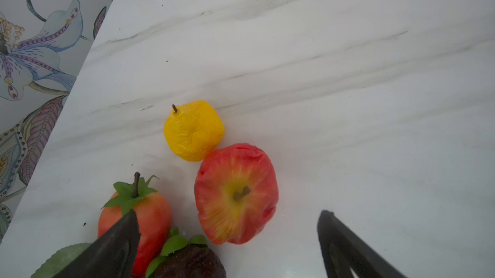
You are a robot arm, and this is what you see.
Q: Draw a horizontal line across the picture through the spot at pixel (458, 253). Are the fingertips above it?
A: Yes.
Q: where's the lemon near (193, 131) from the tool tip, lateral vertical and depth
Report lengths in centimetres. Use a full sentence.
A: To land the fingertips on the lemon near (193, 131), translate the gripper 3.0 centimetres to the left, 0.4 centimetres up and 7.6 centimetres forward.
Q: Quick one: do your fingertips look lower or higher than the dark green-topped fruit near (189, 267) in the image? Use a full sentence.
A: In the image, the fingertips appear higher than the dark green-topped fruit near (189, 267).
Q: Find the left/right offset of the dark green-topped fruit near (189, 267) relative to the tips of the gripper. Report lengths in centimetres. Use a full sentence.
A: I need to move sideways to line up with the dark green-topped fruit near (189, 267), and the move is 2.9 centimetres to the left.
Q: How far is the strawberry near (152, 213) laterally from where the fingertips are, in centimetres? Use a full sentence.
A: The lateral shift required before the jaws line up with the strawberry near (152, 213) is 6.4 centimetres to the left.
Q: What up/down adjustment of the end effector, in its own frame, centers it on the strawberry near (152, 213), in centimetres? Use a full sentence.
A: The TCP, moving up or down in the gripper's frame to center on the strawberry near (152, 213), needs to go 5.1 centimetres down.
